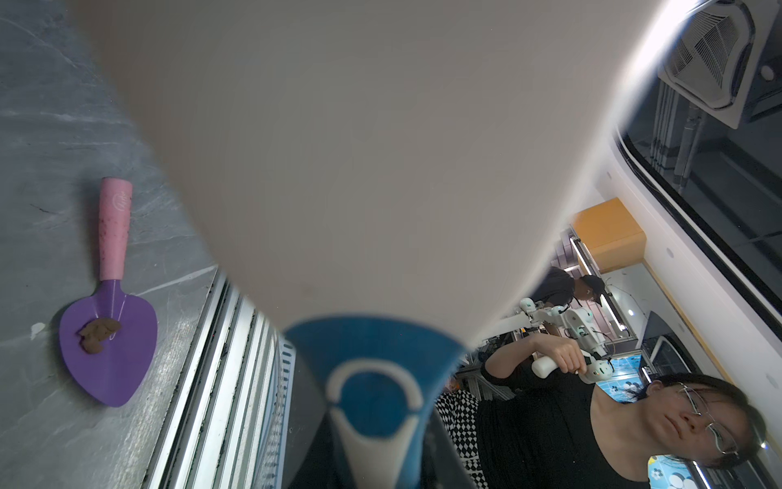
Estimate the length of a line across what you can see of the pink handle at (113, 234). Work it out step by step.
True span ≈ 9.9 cm
Edge pixels: (110, 279), (117, 178)
Apparent span = √((117 - 110)² + (279 - 178)²) = 101 px
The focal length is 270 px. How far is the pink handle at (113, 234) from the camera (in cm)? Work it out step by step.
Distance from the camera = focal length × true span / apparent span = 270 × 9.9 / 101 = 26.5 cm
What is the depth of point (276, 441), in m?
0.370
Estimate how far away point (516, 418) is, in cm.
83.4
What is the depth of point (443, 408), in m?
0.927
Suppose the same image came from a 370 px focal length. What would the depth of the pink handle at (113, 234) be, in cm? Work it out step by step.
Distance from the camera = focal length × true span / apparent span = 370 × 9.9 / 101 = 36.3 cm
